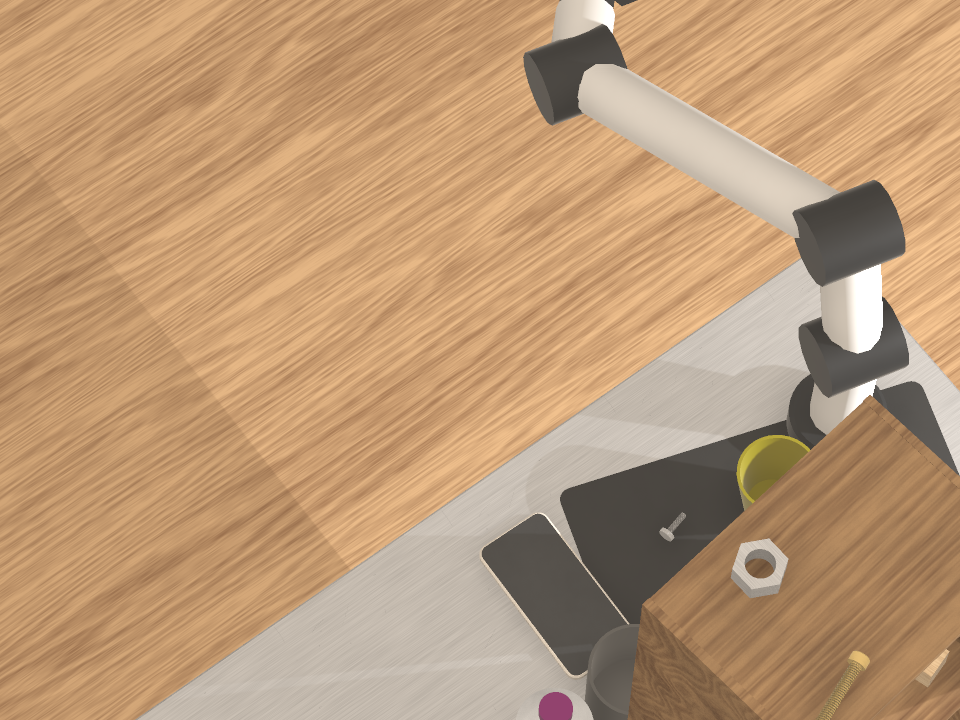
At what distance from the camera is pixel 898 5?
4.56m

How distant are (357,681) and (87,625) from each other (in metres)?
0.73

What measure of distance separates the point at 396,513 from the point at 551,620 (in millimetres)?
717

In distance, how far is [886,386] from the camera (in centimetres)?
370.8

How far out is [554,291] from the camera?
4.41 meters

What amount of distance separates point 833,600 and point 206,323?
149.1 centimetres

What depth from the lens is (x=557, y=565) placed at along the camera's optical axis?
3.62m

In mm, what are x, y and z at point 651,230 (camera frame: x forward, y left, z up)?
(4439, -194, 147)

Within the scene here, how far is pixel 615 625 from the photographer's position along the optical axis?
11.815 feet

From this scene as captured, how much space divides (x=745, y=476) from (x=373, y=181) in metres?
0.96

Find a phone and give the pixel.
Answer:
[552, 591]

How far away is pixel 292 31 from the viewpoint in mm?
4538

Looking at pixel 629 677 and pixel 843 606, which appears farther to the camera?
pixel 629 677

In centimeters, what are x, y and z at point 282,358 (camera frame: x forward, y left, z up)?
(437.3, 22.0, 0.2)

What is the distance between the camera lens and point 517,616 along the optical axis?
3613 millimetres

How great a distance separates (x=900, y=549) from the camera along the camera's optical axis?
120.16 inches

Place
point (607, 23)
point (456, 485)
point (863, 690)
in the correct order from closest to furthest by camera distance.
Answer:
point (863, 690), point (607, 23), point (456, 485)

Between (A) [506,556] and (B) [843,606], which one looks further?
(A) [506,556]
